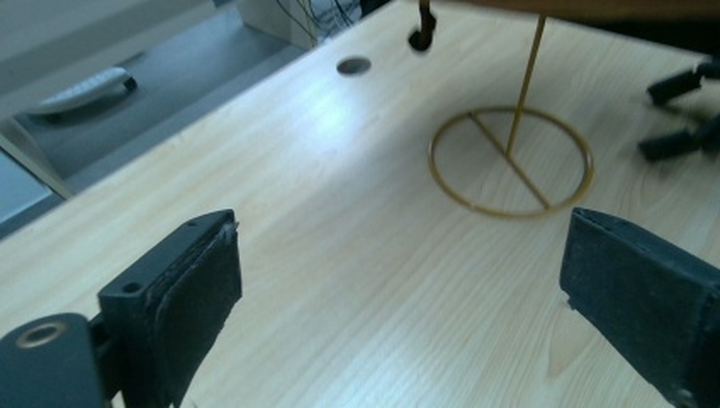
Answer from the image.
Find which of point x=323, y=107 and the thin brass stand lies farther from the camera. Point x=323, y=107
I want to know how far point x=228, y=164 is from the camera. 16.6 in
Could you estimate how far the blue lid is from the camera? I can't spot any blue lid.
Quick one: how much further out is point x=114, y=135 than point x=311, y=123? 41.5 in
